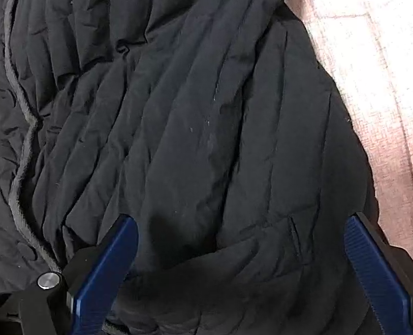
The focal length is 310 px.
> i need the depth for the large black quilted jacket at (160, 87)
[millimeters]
142 millimeters or so.
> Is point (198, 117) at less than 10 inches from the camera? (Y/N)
Y
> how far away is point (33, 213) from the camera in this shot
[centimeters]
It's roughly 16.5 centimeters from the lens.
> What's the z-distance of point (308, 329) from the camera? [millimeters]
130 millimeters or so.
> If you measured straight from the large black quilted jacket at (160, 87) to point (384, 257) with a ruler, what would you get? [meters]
It's about 0.116 meters.
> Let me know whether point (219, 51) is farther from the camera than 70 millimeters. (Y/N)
Y
